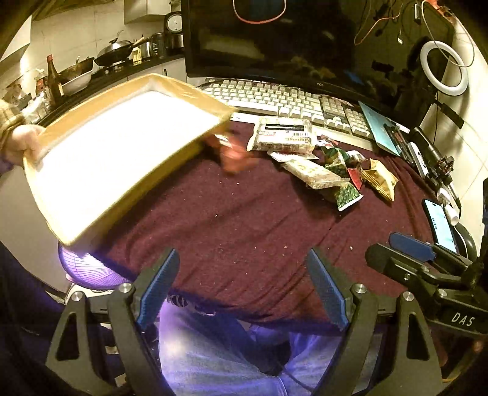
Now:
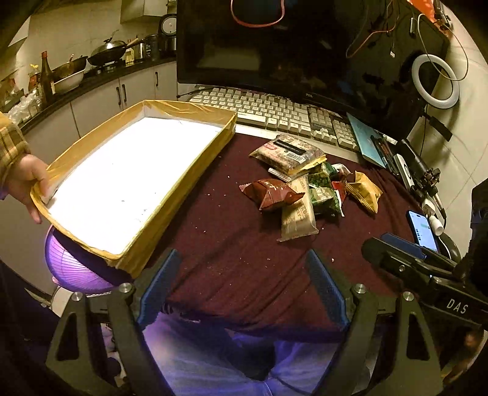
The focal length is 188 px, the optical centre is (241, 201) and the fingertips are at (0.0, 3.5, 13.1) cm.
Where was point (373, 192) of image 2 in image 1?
[389, 179]
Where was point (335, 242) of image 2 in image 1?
[351, 231]
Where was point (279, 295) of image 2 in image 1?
[296, 285]
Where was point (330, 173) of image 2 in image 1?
[345, 160]
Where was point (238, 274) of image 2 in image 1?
[253, 263]
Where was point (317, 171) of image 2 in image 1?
[333, 158]
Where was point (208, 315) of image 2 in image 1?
[223, 307]
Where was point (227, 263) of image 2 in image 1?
[241, 253]
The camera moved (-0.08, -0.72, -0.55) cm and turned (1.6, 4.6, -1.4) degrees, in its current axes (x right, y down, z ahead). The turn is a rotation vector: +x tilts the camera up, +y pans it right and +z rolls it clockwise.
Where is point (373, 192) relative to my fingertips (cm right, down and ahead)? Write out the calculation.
In image 1: (389, 179)
Lens distortion: too large to triangulate
Depth by eye ≈ 23.8 cm
Right of the camera ≈ 20.2 cm
Down from the camera ≈ -1.4 cm
From the fingertips = (right, down, depth) - fingertips = (20.2, -1.4, 23.8) - (0.0, 3.5, 13.1) = (20.2, -4.9, 10.7) cm
Would closing now pinch that exact spot? no
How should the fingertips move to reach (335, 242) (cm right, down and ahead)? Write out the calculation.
In image 1: (351, 231)
Lens distortion: too large to triangulate
Depth by eye ≈ 20.2 cm
Right of the camera ≈ 11.3 cm
Down from the camera ≈ 5.0 cm
From the fingertips = (right, down, depth) - fingertips = (11.3, 5.0, 20.2) - (0.0, 3.5, 13.1) = (11.3, 1.5, 7.1) cm
Would closing now pinch that exact spot? no
